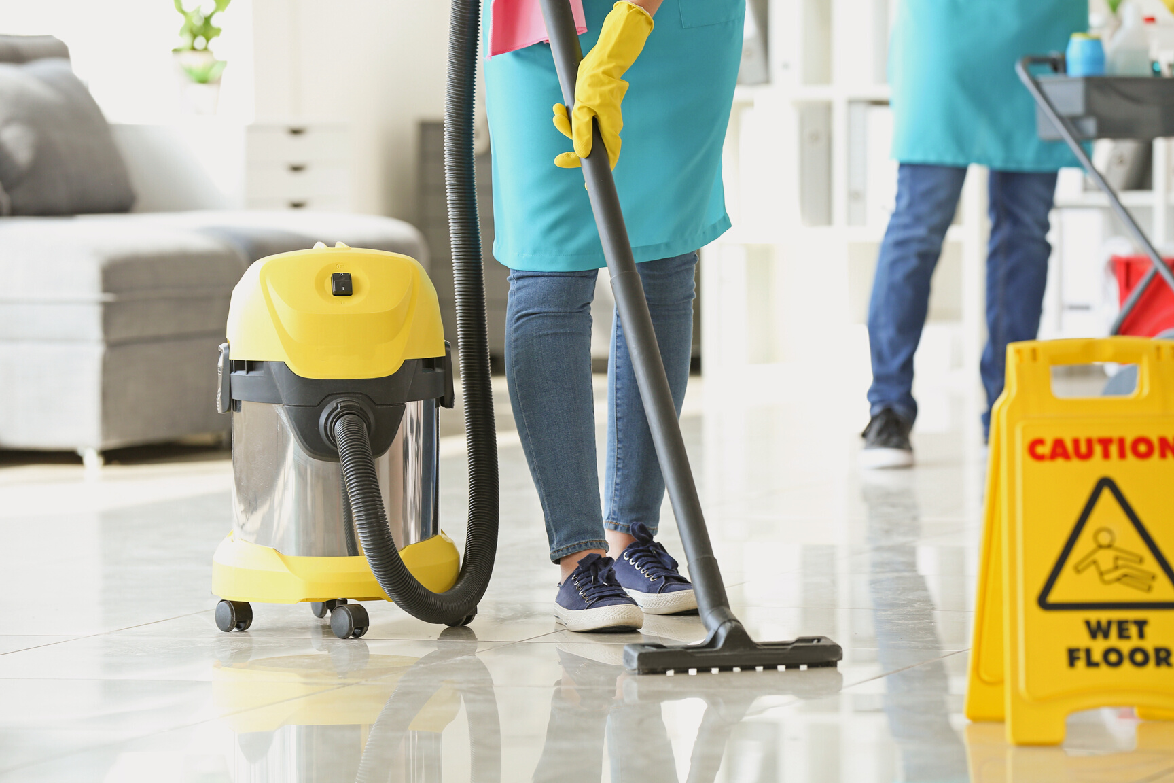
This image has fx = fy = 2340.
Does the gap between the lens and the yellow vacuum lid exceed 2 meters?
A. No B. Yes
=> B. Yes
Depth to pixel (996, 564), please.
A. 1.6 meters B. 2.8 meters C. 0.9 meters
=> B. 2.8 meters
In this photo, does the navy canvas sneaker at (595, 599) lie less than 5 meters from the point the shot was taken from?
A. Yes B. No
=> A. Yes
